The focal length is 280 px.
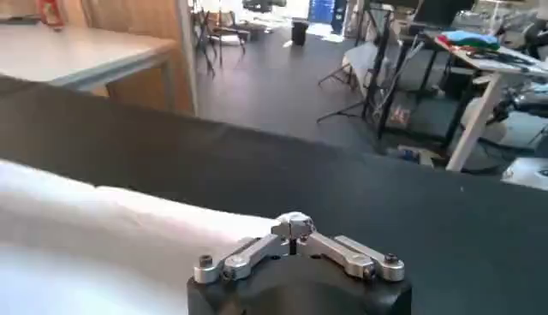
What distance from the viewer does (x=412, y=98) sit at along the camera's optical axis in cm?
305.8

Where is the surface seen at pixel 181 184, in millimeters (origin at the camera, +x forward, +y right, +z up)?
(404, -136, -33)

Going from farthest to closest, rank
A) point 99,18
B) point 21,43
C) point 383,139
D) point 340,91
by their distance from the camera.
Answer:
point 340,91
point 383,139
point 99,18
point 21,43

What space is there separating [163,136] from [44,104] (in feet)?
0.977

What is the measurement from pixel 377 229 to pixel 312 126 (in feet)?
7.015

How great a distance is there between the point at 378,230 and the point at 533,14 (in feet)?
8.771

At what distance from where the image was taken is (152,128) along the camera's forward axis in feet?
1.755

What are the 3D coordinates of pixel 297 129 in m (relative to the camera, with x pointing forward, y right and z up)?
(2.375, 0.181, 0.269)

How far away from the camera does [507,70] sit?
3.700 feet

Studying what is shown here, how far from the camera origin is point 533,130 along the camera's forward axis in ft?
6.933

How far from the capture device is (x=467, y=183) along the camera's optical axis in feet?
1.512

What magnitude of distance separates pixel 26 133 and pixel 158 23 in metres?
0.924

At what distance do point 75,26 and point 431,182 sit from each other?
5.462 ft

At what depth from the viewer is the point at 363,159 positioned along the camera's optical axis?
49.8cm

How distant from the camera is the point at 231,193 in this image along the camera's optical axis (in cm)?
39.8

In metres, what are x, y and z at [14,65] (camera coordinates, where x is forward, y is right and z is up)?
(0.785, -0.742, 0.272)

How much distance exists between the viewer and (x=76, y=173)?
1.334 ft

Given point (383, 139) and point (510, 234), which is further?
point (383, 139)

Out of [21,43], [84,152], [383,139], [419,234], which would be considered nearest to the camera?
[419,234]

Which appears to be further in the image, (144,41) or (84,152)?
(144,41)

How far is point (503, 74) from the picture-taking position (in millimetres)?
1176

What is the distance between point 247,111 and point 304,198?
7.390ft

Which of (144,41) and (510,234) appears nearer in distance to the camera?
(510,234)
